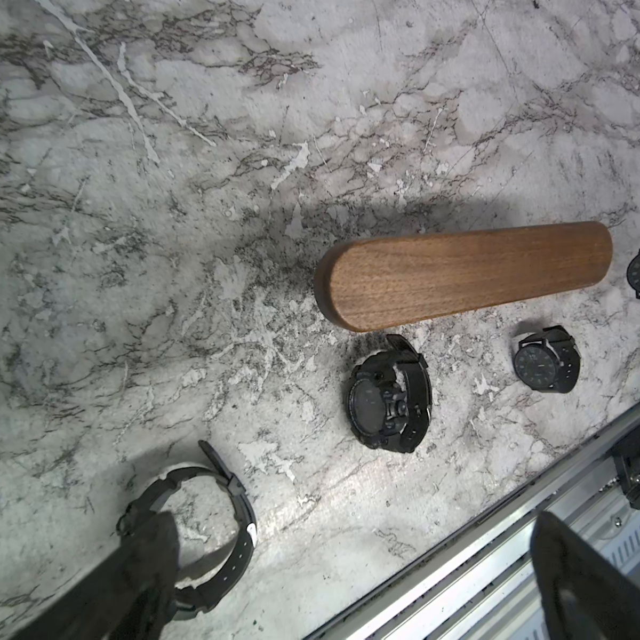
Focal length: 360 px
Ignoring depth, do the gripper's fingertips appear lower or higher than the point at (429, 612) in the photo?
higher
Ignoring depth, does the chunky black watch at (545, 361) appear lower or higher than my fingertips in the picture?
higher
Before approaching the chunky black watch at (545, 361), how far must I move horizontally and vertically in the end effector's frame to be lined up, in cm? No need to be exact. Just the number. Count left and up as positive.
-18, -8
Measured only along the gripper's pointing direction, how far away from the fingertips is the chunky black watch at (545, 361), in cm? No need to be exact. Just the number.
21
